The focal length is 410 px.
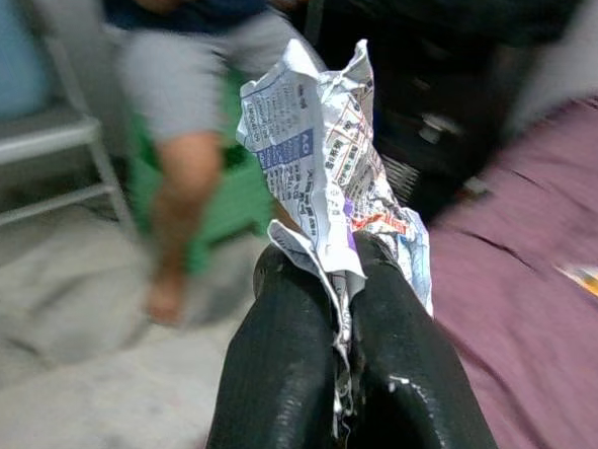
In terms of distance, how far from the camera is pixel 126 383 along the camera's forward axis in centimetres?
90.1

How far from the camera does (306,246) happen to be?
69 millimetres

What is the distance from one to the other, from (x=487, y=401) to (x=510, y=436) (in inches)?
1.41

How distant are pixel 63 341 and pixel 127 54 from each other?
2.206ft

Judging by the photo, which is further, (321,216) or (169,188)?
(169,188)

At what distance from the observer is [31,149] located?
96.3 centimetres

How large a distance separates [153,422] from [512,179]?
88.8 centimetres

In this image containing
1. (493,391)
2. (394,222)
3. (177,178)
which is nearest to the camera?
(394,222)

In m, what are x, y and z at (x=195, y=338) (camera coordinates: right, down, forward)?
(-0.253, 0.277, 1.002)

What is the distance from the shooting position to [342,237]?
0.07 meters

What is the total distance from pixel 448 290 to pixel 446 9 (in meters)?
0.74

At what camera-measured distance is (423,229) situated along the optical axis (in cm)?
12.8

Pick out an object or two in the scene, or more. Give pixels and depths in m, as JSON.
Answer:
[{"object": "crumpled paper wrapper", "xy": [317, 161], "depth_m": 0.082}]

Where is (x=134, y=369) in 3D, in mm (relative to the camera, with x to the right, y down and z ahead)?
(-374, 328, 926)

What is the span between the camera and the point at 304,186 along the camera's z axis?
0.279ft

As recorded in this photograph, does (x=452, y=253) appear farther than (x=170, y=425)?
No

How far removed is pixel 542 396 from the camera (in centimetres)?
43.1

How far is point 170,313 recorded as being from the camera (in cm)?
103.7
